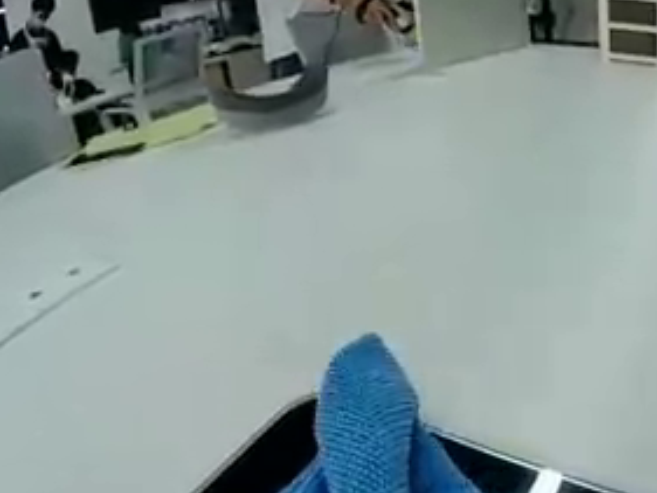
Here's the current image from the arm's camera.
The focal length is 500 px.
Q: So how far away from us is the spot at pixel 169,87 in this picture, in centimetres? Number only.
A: 244.5
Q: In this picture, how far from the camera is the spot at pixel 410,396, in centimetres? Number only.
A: 13.5
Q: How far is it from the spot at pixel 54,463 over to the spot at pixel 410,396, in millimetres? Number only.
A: 147
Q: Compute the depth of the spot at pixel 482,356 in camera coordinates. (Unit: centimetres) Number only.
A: 18.8
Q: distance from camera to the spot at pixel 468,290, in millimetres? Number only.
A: 232
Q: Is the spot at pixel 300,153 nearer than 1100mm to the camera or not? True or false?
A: True
